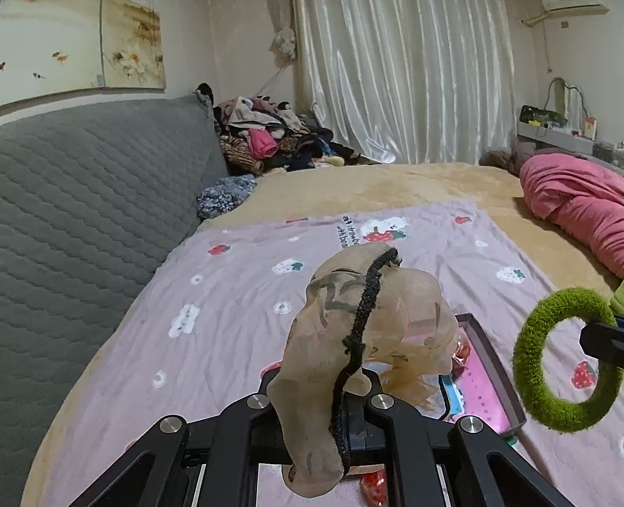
Which sits further from the lens, the spot at pixel [543, 293] or the spot at pixel [352, 403]?
The spot at pixel [543, 293]
In this picture, how far from the camera is the beige sheer scrunchie near [360, 325]? Round it. Don't use digits.
Eight centimetres
How far away does the spot at pixel [397, 442] sit from the point where this was shot? Round it. Don't use digits.
Six centimetres
Is the spot at pixel [238, 130] less than 80 centimetres from the camera?
Nope
Measure how far the spot at pixel [529, 402] and the beige sheer scrunchie near [360, 325] are from each other. Round it. Don't use digits.
Ten centimetres
